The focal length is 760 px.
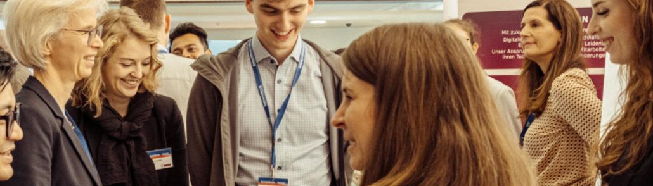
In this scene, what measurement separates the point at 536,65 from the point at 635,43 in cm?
156

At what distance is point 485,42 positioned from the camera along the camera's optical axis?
14.0 ft

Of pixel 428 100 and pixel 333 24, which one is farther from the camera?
pixel 333 24

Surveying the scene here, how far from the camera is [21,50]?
210cm

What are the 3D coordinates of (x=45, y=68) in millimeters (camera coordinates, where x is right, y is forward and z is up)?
(-787, 2120, 69)

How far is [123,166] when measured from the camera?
2593 millimetres

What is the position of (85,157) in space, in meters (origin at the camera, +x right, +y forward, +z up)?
(-0.67, 2.11, -0.18)

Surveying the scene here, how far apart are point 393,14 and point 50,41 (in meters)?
11.0

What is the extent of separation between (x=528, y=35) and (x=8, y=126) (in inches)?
86.3

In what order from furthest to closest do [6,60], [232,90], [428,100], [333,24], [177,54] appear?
[333,24] > [177,54] > [232,90] > [6,60] > [428,100]

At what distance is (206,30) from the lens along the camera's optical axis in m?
13.4

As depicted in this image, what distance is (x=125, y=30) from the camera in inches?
106

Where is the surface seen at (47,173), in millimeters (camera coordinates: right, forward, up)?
(-716, 1939, -208)

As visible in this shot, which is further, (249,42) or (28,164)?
(249,42)

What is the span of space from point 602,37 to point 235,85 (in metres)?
1.19

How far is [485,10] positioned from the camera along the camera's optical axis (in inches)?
165

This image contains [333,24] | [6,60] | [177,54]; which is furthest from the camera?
[333,24]

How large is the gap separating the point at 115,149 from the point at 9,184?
0.73m

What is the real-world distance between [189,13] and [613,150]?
11639 millimetres

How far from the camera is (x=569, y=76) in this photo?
281cm

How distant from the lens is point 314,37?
48.2 ft

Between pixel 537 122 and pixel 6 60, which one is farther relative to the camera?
pixel 537 122

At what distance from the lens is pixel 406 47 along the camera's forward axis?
1.22 m
